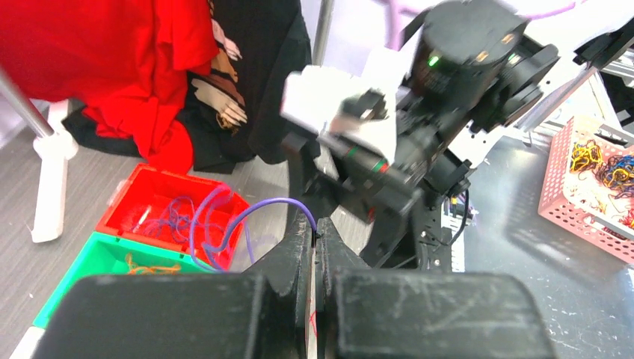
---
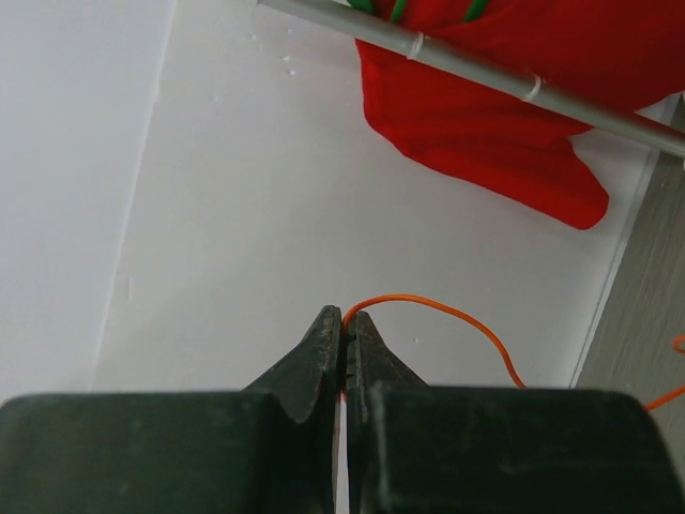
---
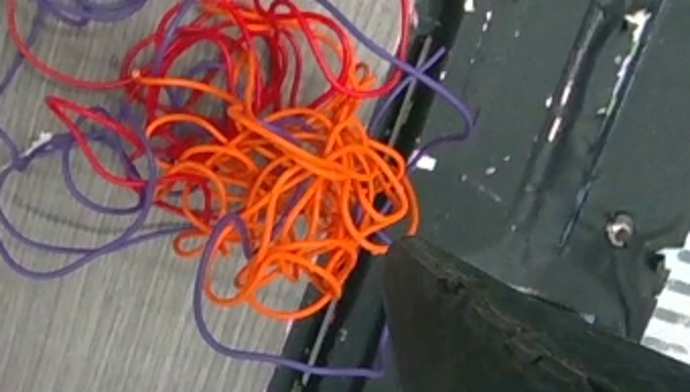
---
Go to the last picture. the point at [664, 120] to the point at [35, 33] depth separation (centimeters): 5.7
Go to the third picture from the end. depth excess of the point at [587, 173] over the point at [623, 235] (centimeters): 14.2
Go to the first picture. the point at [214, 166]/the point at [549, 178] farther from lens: point at [549, 178]
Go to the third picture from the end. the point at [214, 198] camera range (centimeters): 52.4
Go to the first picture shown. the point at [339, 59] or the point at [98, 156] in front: point at [98, 156]
